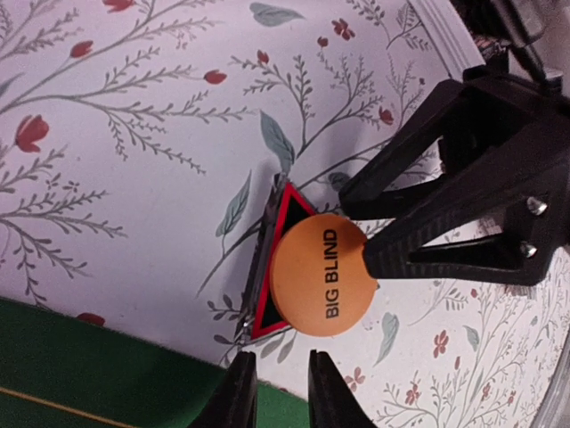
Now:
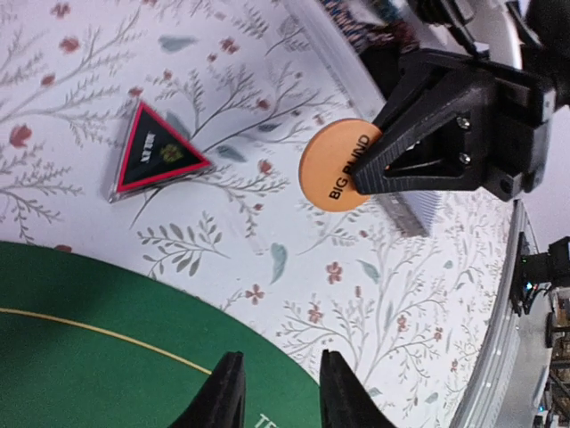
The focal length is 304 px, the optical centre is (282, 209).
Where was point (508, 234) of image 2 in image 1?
out of view
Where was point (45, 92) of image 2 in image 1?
[75, 66]
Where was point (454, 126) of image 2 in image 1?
moved
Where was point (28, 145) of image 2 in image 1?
[42, 150]
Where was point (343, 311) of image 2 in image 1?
[439, 387]
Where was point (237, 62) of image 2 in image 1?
[354, 53]
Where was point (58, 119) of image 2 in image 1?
[91, 109]
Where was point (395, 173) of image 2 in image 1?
moved
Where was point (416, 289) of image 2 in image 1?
[505, 352]
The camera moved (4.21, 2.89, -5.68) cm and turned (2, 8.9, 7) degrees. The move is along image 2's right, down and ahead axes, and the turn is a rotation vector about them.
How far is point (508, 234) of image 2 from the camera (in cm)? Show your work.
Same point in image 1: out of view, so can't triangulate
Depth by eye ≈ 48.9 cm
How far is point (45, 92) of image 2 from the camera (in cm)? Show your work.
Same point in image 1: (75, 66)
Lens distortion: too large to triangulate
Depth by eye ≈ 13.9 cm
